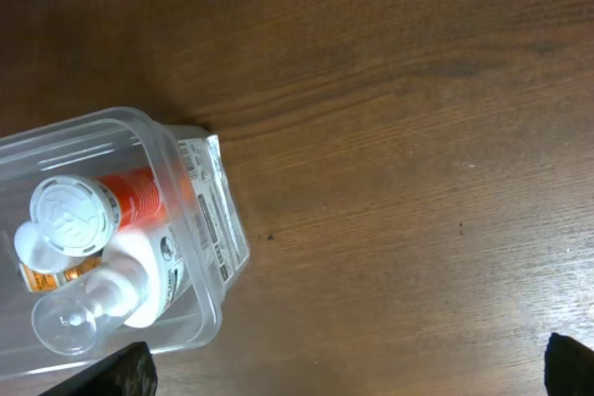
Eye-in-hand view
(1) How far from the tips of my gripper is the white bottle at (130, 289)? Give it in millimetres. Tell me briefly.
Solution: Estimated at 146 mm.
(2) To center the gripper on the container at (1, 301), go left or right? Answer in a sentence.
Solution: It's left for the container at (1, 301).
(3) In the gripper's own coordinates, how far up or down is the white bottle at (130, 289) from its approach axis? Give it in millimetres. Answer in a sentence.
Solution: Shift 44 mm down.
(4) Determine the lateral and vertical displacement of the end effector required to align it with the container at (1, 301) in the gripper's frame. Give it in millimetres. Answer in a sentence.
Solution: Go 297 mm left and 141 mm down.
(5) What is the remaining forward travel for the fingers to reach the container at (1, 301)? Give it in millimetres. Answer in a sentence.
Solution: The container at (1, 301) is 213 mm ahead.
